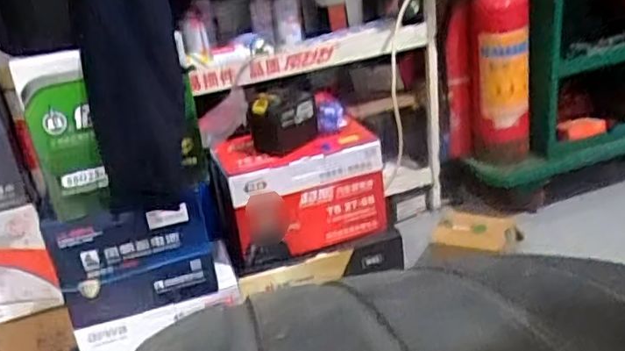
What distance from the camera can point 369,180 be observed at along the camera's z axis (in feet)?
3.561

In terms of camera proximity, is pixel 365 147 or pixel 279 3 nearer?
pixel 365 147

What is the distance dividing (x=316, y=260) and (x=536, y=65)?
60.0 cm

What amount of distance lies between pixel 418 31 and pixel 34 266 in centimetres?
81.5

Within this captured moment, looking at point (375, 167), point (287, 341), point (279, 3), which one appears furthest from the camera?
point (279, 3)

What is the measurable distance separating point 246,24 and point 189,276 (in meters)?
0.565

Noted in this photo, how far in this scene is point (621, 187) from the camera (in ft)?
4.555

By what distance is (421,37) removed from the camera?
4.020 feet

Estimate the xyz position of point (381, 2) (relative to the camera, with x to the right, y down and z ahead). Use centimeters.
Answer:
(15.5, -38.7, 140.1)

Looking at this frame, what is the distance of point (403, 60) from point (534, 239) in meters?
0.482

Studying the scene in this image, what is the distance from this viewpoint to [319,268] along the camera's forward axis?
1.122 m

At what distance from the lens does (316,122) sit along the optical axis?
42.25 inches

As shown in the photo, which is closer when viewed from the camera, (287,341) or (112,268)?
(287,341)

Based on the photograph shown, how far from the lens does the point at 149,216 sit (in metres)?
0.954

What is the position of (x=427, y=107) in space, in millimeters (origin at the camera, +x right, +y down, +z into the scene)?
(252, -149, 1375)

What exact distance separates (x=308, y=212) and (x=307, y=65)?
31.0 cm

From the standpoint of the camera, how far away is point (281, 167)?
3.383 feet

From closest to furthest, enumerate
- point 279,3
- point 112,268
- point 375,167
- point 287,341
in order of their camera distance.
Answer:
point 287,341
point 112,268
point 375,167
point 279,3

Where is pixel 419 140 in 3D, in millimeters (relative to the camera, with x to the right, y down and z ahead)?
(244, -79, 1426)

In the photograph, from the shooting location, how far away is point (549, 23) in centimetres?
125.4

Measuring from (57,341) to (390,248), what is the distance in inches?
24.63

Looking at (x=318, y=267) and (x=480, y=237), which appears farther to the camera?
(x=480, y=237)

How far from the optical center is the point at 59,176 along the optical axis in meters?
0.863
